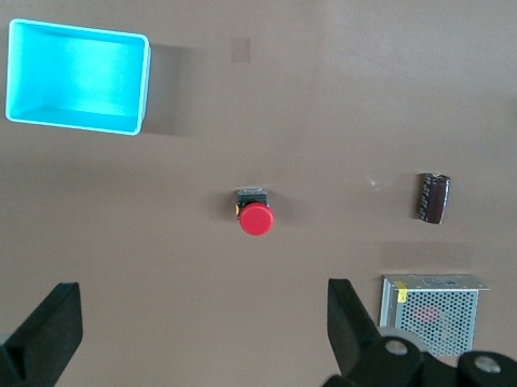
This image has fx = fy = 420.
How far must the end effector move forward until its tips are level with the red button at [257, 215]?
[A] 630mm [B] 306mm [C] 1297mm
[B]
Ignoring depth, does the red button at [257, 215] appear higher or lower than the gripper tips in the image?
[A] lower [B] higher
[B]
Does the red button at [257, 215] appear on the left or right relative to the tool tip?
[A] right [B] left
[A]
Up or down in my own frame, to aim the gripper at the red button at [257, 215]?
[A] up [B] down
[B]
